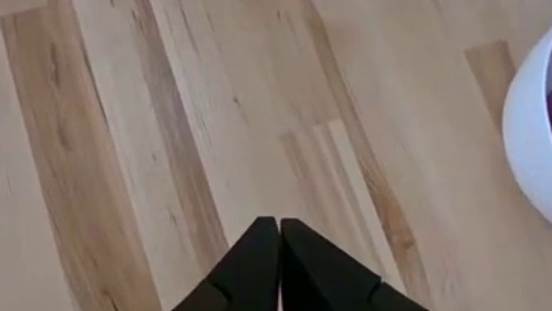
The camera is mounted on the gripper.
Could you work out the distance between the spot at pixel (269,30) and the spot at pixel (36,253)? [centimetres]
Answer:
18.7 centimetres
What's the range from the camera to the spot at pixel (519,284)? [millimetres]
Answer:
294 millimetres
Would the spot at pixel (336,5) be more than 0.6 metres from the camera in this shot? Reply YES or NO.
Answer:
NO
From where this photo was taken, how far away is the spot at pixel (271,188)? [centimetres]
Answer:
28.1 centimetres
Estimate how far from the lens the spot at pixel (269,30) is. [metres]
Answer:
0.304 metres
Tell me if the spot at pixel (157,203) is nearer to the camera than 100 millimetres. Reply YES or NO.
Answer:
NO
